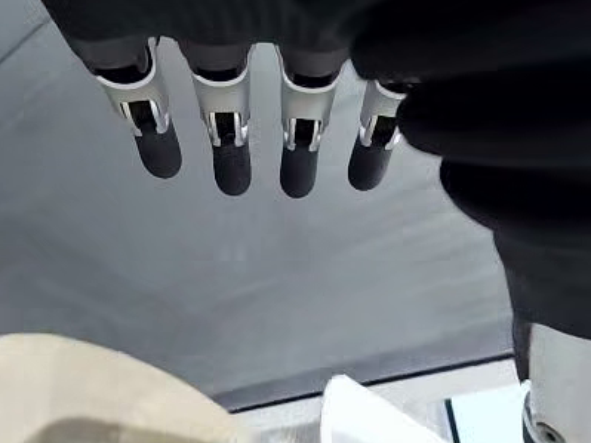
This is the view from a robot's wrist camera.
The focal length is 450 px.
Prompt: In this picture, how far from the camera is the spot at [228, 177]?
Response: 6.3 in.

Prompt: How far away from the viewer does the spot at [535, 340] sit?
Response: 3.7 in.

Prompt: How far is the spot at [326, 70] away from the spot at [425, 126]?
Response: 1.9 in.

Prompt: So how far is the spot at [576, 411] from the spot at [228, 177]?
Response: 4.9 in.

Prompt: Distance, the spot at [547, 347] to the spot at [274, 18]?
Response: 3.4 in.

Prompt: For the spot at [576, 411] and the spot at [425, 126], whose distance to the camera is larger?
Response: The spot at [576, 411].

Prompt: Which of the spot at [547, 347] and the spot at [274, 18] is the camera farther from?
Response: The spot at [547, 347].

Prompt: Give me the range from the camera to the spot at [326, 70].
Response: 4.3 in.

